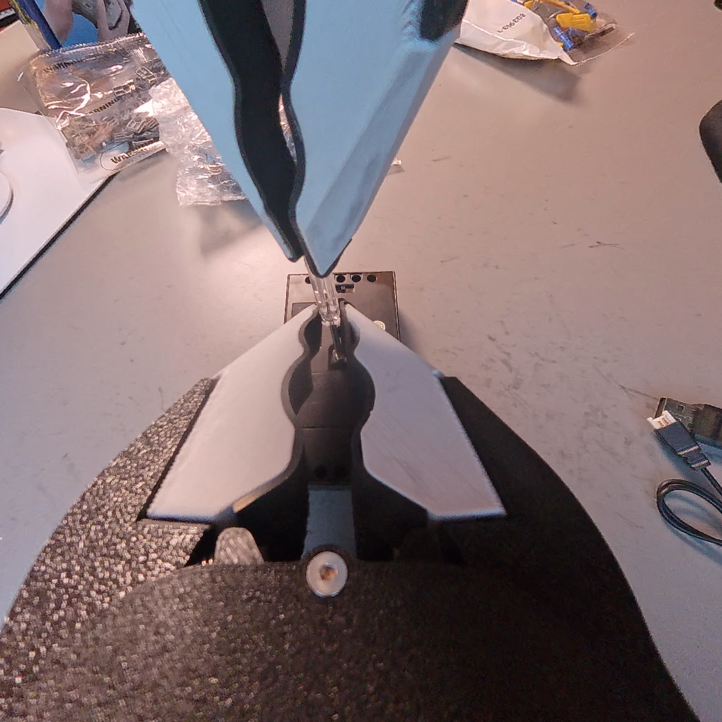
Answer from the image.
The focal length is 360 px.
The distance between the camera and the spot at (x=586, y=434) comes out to 18 cm.
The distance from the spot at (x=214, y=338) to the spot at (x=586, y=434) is 19 cm.
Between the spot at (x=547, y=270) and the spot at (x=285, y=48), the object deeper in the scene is the spot at (x=547, y=270).
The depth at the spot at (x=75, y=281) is 21 cm.
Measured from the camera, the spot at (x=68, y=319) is 20 cm away.
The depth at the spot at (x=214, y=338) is 19 cm.
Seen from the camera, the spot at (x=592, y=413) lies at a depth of 18 cm.
